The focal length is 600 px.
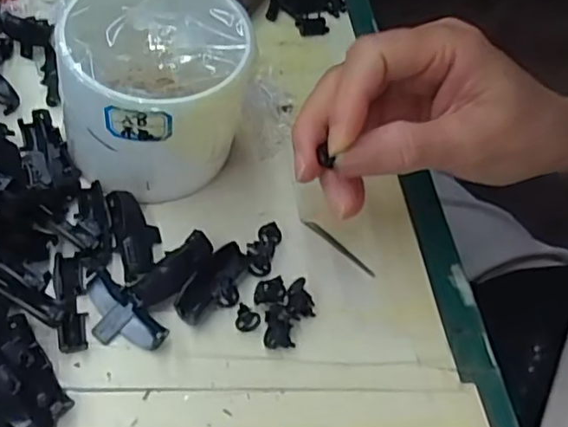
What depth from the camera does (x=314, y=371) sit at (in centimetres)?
26.3

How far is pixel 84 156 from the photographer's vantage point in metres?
0.265

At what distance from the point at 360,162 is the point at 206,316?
0.091 metres

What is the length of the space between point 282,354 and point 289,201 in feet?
0.251

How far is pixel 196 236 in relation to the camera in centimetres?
26.9

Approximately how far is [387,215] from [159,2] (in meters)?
0.148

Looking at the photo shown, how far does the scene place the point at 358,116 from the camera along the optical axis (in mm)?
241

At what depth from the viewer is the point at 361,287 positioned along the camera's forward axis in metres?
0.290

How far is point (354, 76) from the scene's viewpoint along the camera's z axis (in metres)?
0.239

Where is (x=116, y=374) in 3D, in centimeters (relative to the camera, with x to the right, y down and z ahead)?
(-6.8, 6.4, 24.1)

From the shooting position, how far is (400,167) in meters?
0.249

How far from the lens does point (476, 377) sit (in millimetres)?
282

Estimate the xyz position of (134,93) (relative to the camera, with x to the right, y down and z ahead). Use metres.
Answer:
(-0.059, -0.048, 0.227)

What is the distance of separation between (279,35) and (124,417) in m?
0.237

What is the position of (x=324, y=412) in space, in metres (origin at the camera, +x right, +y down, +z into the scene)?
(0.013, 0.077, 0.256)

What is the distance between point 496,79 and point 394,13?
0.513m

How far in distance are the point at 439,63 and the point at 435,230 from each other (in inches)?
3.58

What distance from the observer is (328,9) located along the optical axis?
1.264ft
